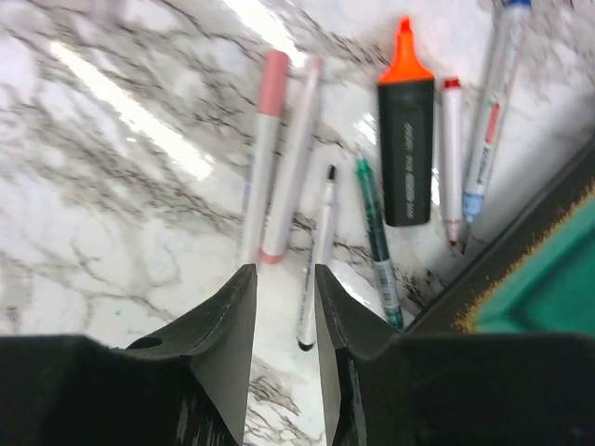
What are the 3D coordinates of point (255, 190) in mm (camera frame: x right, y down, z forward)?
(-25, -19, 203)

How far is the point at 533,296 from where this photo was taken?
0.652 feet

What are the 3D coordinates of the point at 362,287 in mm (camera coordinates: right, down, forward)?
(37, 37, 217)

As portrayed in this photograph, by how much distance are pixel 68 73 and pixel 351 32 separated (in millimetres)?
151

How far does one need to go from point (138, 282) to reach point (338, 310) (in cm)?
17.3

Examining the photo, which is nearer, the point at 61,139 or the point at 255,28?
the point at 255,28

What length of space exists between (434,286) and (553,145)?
97 millimetres

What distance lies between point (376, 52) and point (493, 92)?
59 mm

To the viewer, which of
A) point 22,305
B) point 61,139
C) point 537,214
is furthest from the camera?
point 22,305

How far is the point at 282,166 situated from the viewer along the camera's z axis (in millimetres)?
197

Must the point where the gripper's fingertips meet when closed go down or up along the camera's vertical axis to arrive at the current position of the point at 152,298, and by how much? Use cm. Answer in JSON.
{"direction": "down", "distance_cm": 2.7}

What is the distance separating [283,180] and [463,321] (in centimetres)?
12.6

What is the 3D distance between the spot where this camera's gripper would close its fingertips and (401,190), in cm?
7.7

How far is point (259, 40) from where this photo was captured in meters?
0.181

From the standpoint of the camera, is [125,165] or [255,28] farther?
[125,165]

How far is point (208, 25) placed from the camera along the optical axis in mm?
181

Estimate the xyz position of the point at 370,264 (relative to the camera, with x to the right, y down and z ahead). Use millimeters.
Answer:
(41, 23, 212)

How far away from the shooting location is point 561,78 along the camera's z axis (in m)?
0.176

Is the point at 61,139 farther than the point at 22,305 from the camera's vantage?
No

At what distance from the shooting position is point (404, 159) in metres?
0.180

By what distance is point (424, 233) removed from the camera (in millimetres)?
204

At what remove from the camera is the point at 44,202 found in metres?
0.216

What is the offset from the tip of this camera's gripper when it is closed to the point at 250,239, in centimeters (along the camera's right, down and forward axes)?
(-2.3, -1.1, 6.3)

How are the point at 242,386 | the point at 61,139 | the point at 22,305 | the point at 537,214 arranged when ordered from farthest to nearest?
the point at 22,305 → the point at 61,139 → the point at 537,214 → the point at 242,386

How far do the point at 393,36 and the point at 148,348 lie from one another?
6.86 inches

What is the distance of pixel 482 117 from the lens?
6.94 inches

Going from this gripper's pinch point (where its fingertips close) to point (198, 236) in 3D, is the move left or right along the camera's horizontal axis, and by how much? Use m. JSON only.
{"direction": "left", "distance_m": 0.054}
